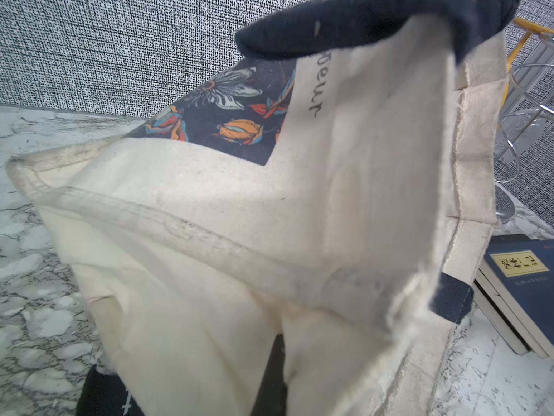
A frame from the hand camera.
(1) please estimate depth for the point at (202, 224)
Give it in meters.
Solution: The point at (202, 224) has a depth from the camera of 0.108 m.
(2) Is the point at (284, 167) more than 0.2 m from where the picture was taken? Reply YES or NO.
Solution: NO
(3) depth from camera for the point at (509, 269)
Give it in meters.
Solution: From the viewpoint of this photo, the point at (509, 269) is 0.298 m away.
